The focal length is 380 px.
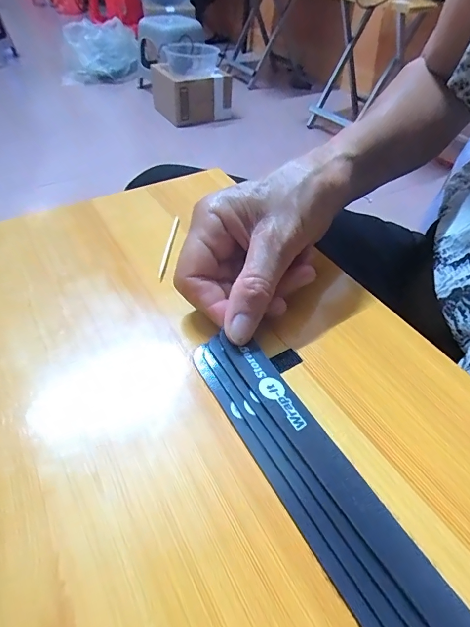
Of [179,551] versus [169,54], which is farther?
[169,54]

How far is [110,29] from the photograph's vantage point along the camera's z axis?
199.4 cm

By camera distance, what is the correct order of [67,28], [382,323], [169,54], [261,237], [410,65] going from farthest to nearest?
1. [67,28]
2. [169,54]
3. [410,65]
4. [382,323]
5. [261,237]

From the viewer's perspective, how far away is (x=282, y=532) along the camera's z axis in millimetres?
150

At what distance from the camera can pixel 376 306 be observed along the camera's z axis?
23.9cm

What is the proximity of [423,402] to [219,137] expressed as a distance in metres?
1.933

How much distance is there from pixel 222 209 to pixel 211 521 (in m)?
0.150

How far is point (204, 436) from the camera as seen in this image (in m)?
0.174

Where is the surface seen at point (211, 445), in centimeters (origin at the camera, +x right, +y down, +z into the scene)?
(-1.1, 6.0, 17.2)

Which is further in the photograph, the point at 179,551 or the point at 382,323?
the point at 382,323

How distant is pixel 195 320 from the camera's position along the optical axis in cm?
22.5

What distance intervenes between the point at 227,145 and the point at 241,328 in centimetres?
196.0

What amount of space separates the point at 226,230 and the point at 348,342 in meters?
0.094

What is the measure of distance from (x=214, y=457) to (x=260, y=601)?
0.177 feet

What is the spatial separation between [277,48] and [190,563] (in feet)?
8.214

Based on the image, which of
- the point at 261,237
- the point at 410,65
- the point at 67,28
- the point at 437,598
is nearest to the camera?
the point at 437,598

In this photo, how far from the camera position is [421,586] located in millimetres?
135

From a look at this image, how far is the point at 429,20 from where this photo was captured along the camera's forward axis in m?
1.403

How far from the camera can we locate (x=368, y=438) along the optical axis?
0.178 metres

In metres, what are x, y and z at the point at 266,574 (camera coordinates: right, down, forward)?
(0.012, 0.097, 0.140)

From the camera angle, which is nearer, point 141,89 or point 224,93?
point 224,93

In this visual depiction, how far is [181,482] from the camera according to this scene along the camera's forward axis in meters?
0.160

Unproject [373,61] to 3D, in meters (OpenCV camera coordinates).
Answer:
(0.738, -1.340, 2.014)
